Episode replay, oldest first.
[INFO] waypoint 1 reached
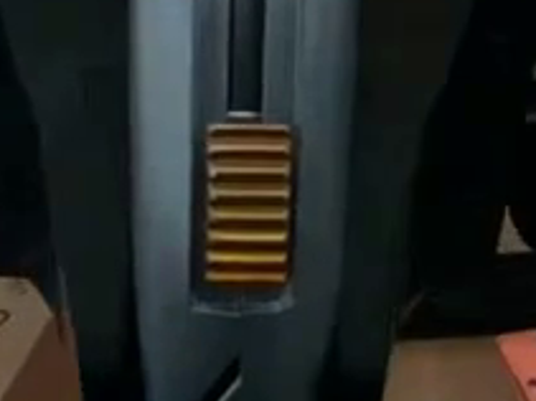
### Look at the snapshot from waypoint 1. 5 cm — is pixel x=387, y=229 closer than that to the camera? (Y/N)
N

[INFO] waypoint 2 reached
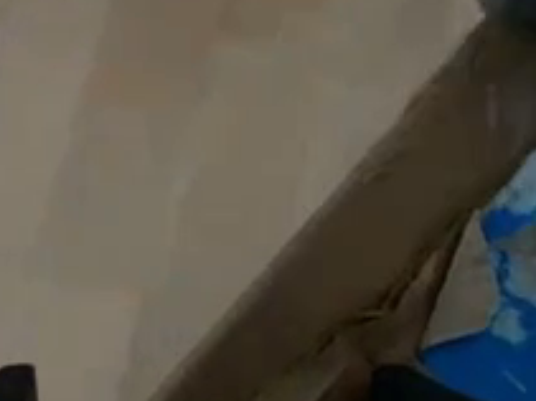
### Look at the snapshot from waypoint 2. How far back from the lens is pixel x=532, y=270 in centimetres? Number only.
12.6

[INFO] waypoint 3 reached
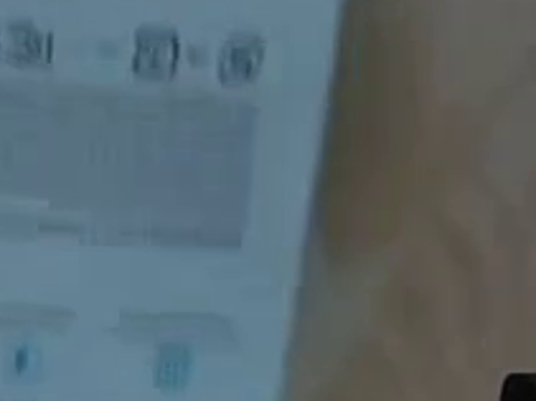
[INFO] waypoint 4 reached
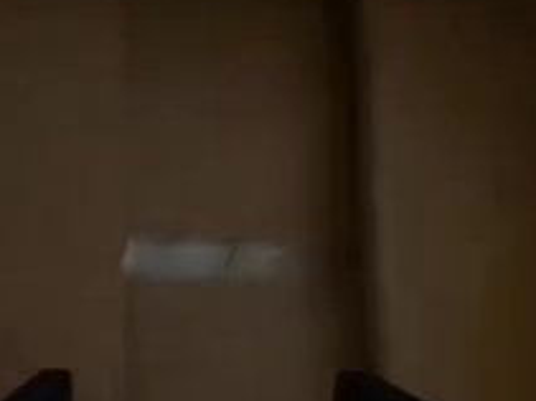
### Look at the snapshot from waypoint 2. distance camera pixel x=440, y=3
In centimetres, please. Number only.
28.5

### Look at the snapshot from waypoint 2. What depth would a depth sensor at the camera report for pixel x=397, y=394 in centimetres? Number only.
10.0

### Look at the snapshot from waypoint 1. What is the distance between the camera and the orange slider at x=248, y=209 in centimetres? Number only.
7.3

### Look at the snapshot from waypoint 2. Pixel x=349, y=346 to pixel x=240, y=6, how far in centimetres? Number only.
19.7

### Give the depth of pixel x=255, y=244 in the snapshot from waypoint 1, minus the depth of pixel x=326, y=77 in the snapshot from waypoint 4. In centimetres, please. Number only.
-18.2

